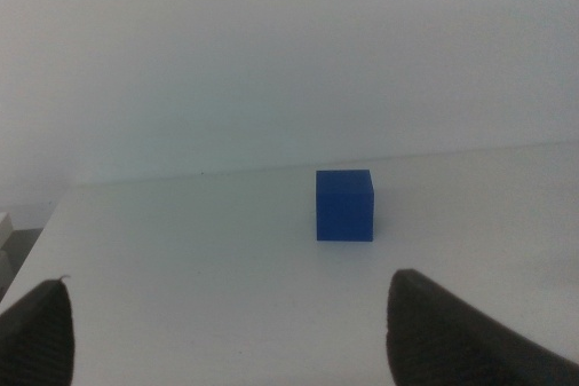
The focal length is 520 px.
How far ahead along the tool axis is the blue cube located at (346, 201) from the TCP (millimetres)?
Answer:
326 millimetres
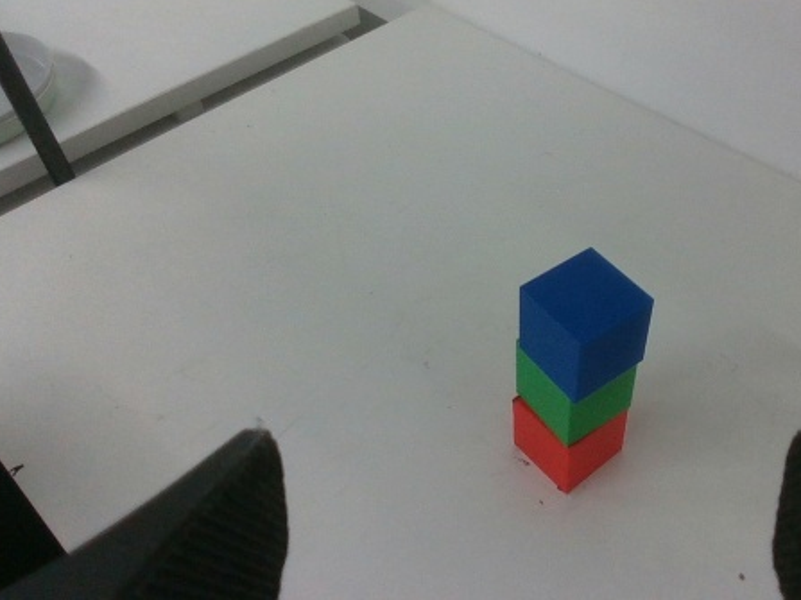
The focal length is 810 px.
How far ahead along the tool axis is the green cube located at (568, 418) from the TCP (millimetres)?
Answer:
292 millimetres
